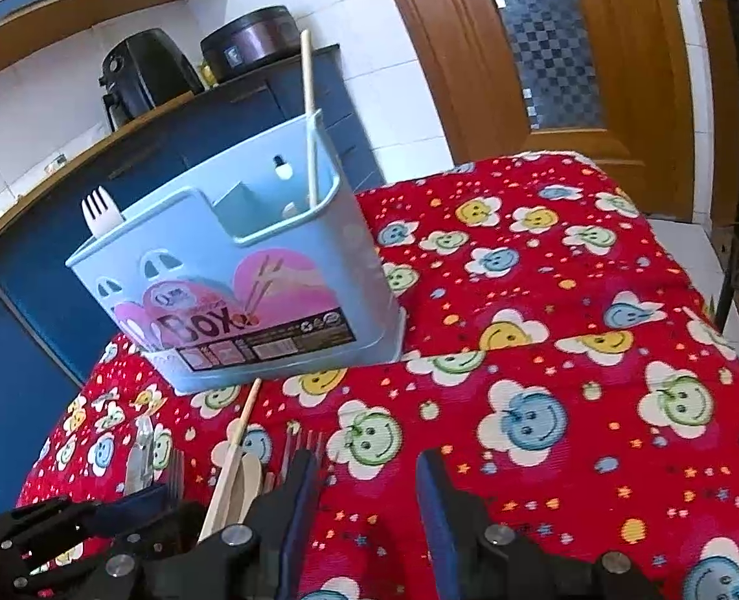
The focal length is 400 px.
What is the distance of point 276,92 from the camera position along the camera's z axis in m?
1.011

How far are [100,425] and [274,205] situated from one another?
255mm

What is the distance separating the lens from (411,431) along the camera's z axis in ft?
0.565

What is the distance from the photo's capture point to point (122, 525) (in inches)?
6.23

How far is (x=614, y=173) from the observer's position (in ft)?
3.620

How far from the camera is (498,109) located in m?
1.149

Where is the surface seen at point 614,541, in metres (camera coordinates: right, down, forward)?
(0.088, 0.080, 0.100)

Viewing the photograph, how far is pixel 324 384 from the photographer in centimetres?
21.1

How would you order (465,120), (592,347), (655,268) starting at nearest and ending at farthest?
(592,347) < (655,268) < (465,120)

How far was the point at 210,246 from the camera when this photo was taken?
0.182 m

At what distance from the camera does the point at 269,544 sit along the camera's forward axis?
0.231 feet

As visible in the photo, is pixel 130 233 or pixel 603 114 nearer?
pixel 130 233

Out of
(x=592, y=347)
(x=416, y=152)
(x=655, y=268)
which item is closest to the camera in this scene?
(x=592, y=347)

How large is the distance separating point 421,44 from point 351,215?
1.205m

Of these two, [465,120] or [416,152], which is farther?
[416,152]

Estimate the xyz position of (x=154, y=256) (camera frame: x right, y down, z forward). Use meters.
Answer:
(-0.114, -0.027, 0.190)

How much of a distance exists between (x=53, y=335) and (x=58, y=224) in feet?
0.645

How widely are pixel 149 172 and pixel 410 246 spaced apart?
0.651 metres

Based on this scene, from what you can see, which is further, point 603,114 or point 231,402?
point 603,114

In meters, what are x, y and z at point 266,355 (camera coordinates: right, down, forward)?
(-0.061, 0.032, 0.229)

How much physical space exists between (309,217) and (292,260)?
0.024m

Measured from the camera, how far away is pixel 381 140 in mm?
1428

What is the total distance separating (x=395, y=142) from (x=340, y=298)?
1.352 metres
